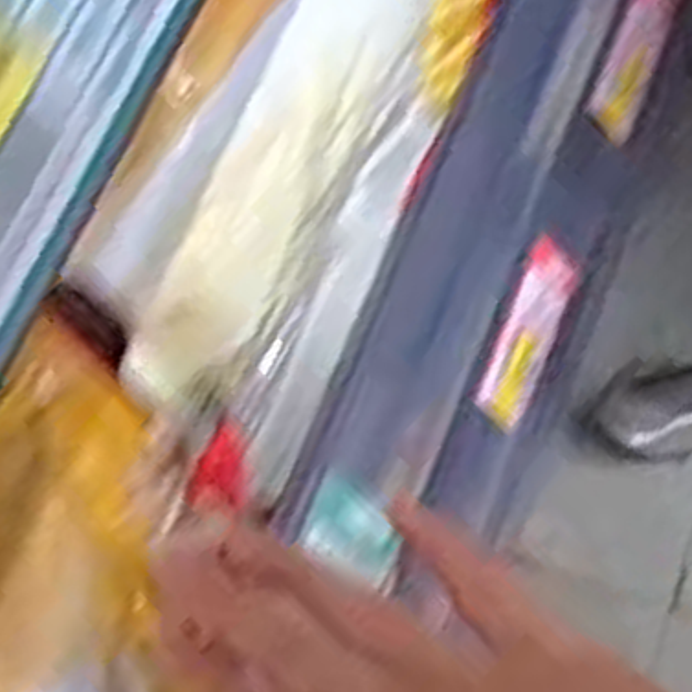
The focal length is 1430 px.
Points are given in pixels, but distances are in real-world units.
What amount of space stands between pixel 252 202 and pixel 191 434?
6.7cm

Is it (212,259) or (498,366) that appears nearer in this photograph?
(212,259)

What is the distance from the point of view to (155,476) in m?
0.398

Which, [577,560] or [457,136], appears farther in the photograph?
[577,560]

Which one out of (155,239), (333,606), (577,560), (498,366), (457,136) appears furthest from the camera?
(577,560)

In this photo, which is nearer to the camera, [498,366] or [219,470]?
[219,470]

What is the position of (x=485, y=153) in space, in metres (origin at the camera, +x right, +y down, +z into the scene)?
(0.046, -0.064, 0.473)

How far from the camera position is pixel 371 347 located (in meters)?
0.446

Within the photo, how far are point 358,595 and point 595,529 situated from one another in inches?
28.89

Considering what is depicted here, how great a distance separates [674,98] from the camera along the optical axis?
112.8 cm

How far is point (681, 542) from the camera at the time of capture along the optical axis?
104.9 cm

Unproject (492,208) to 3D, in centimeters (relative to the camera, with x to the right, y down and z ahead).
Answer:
(4.9, -4.6, 47.9)

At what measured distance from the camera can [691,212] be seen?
112.4cm

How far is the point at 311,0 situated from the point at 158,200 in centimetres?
7.1

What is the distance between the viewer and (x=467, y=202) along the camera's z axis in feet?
1.541

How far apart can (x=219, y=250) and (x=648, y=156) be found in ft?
2.579

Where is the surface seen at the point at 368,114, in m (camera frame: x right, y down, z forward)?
(0.007, -0.069, 0.427)

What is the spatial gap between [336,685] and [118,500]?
0.090 meters

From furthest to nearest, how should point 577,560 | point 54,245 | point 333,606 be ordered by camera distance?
point 577,560, point 333,606, point 54,245

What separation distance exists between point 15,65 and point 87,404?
0.250 meters

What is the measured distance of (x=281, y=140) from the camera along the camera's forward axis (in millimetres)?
400

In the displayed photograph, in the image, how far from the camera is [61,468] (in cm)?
37.0

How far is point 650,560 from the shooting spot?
105.1 centimetres
